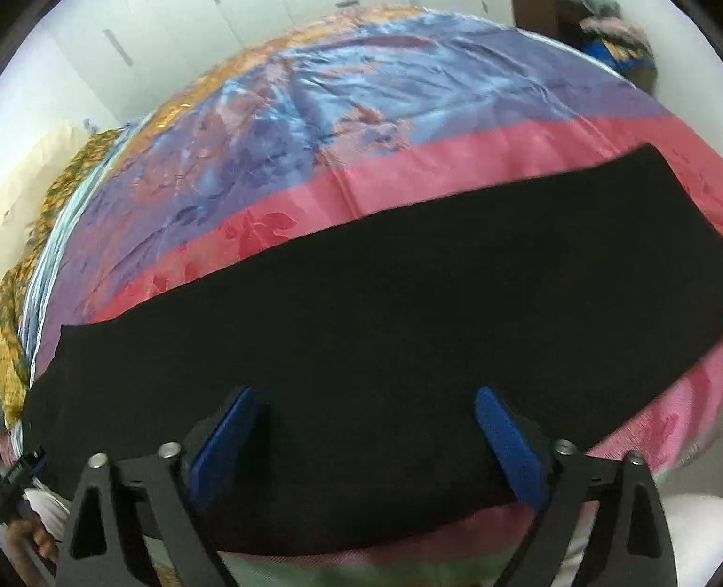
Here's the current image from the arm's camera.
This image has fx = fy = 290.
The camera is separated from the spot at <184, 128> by 46.3 cm.
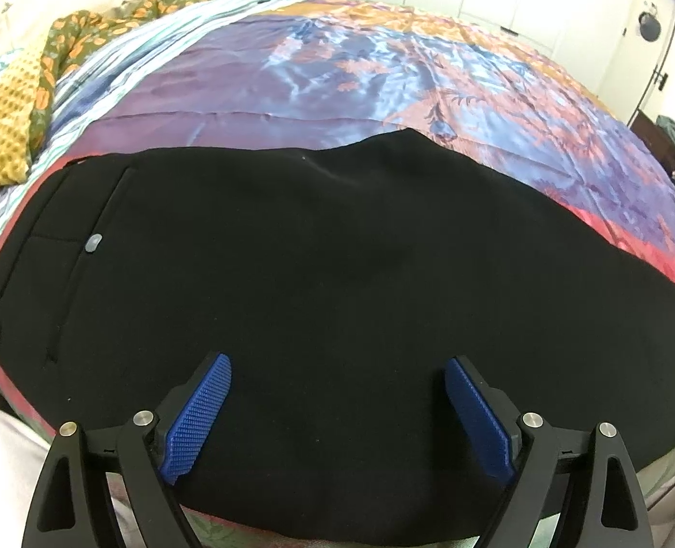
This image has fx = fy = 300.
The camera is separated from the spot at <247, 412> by 10.2 cm.
